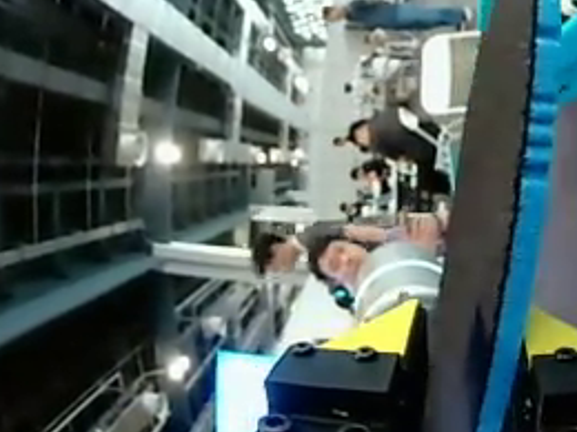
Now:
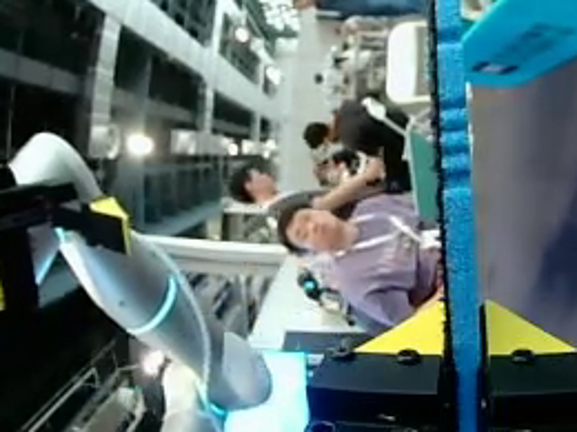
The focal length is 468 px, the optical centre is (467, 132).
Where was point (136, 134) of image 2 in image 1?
[164, 142]
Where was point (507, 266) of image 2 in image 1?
[557, 275]
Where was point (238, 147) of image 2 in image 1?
[266, 155]
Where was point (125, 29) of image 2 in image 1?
[153, 39]
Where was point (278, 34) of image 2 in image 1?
[306, 43]
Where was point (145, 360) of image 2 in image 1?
[171, 365]
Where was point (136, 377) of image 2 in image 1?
[161, 382]
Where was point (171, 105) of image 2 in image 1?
[199, 114]
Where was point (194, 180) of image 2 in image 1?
[222, 188]
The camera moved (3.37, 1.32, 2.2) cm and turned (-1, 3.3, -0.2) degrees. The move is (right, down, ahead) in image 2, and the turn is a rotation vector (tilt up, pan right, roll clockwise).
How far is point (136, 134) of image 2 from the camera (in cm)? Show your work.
In image 1: (164, 142)
Lens distortion: too large to triangulate
Depth by eye ≈ 535.9 cm
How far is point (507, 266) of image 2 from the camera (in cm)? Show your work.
In image 1: (557, 275)
Lens distortion: too large to triangulate
Depth by eye ≈ 71.1 cm
